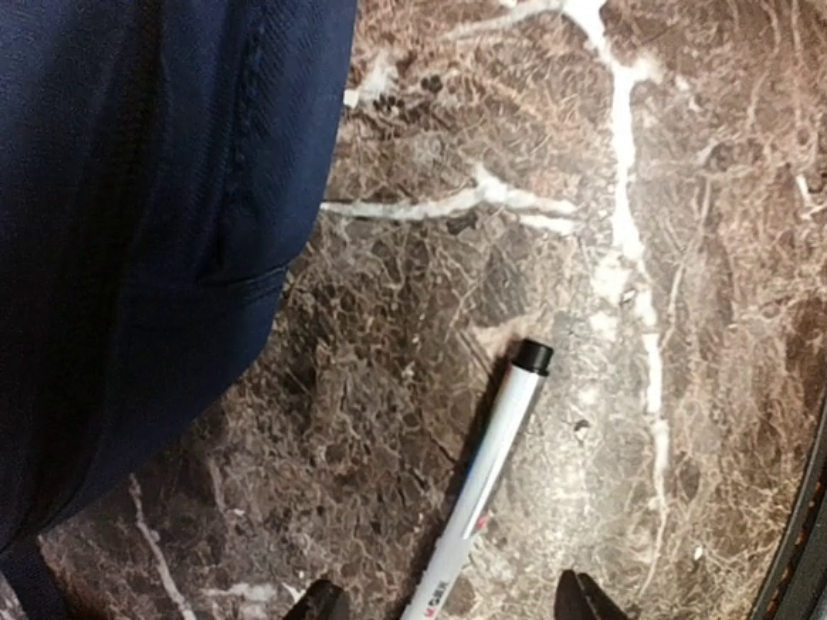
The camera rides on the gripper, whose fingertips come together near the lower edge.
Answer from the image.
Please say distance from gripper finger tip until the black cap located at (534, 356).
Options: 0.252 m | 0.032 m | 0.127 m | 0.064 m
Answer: 0.064 m
